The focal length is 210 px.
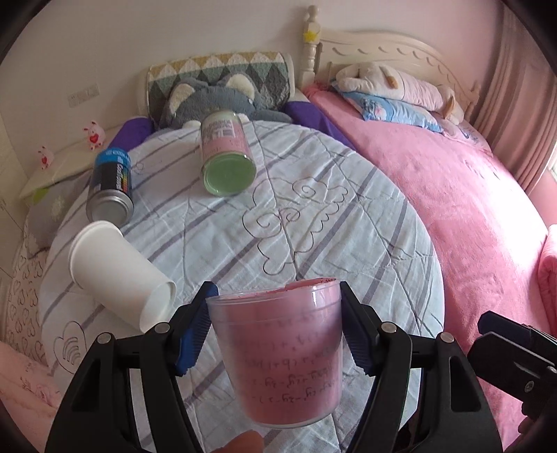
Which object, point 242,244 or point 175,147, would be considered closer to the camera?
point 242,244

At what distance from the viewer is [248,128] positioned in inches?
14.45

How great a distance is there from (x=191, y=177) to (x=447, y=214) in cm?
65.9

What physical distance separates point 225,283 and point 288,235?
0.083m

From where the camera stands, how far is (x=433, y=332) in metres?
0.157

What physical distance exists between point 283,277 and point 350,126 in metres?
0.747

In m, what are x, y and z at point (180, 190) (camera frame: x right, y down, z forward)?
(-0.123, -0.052, 0.261)

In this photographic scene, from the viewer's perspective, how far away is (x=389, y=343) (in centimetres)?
6.3

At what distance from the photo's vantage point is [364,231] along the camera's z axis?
231mm

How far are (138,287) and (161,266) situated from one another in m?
0.066

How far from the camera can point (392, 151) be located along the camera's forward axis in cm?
63.9

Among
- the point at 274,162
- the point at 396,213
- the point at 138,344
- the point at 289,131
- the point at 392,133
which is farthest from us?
the point at 392,133

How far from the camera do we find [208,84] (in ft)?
2.368

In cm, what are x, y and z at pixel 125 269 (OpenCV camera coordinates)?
(-11.3, 3.0, 13.4)

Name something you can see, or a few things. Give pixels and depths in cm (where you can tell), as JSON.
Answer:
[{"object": "grey plush toy", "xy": [216, 94], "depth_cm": 69.5}, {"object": "pink bed", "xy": [470, 195]}, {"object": "white paper cup", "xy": [118, 275], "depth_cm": 12.9}, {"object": "striped quilt", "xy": [330, 226], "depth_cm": 23.4}, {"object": "pink translucent plastic cup", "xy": [282, 352], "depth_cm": 7.4}, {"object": "pink-labelled green jar", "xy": [226, 153], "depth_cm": 21.3}]

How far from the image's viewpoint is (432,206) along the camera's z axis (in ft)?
1.611

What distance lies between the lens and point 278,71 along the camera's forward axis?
0.788 meters

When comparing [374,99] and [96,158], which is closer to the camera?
[96,158]
